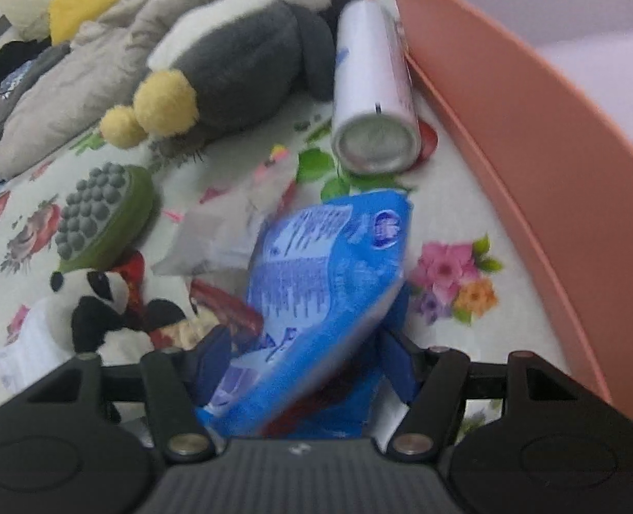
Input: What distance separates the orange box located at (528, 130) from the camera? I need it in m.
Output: Roughly 0.137 metres.
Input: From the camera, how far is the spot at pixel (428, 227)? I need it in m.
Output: Roughly 0.233 metres.
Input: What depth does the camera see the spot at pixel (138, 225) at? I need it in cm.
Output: Roughly 30.3 centimetres.
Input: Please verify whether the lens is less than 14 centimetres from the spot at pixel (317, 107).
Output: Nope.
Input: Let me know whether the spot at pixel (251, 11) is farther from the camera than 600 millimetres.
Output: Nope.
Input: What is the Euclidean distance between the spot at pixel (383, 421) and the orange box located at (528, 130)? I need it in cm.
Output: Roughly 14.4 centimetres.
